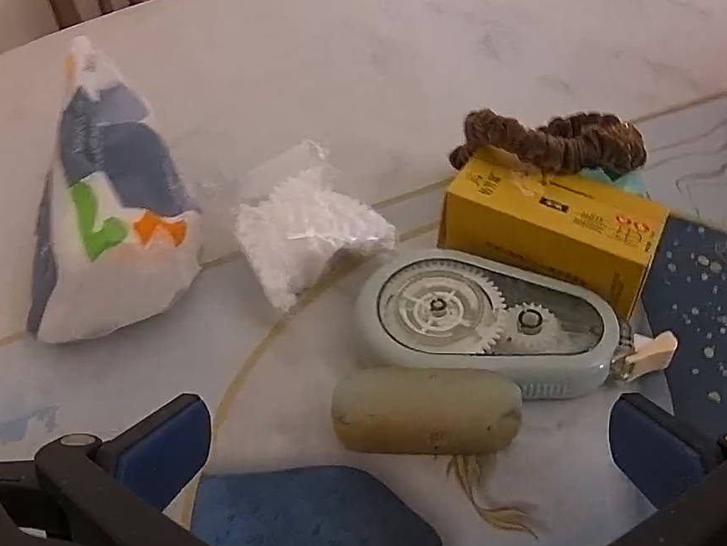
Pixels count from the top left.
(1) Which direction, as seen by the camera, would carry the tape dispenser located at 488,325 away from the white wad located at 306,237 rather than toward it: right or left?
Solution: right
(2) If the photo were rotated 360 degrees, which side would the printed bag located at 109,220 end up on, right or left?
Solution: left
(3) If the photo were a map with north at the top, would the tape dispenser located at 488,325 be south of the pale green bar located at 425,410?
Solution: no
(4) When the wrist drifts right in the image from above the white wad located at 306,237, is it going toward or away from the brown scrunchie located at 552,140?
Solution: toward
